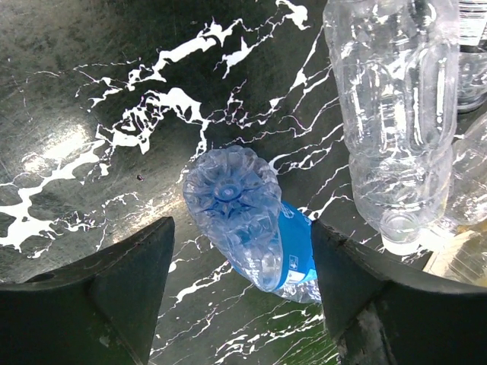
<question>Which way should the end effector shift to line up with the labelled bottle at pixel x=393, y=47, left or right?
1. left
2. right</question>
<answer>2.</answer>
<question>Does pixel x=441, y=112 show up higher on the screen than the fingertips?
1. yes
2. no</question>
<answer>1.</answer>
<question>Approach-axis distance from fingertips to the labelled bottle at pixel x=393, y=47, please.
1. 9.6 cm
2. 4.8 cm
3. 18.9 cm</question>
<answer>2.</answer>
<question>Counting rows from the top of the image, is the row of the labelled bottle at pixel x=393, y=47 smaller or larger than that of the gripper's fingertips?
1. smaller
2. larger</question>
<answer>1.</answer>
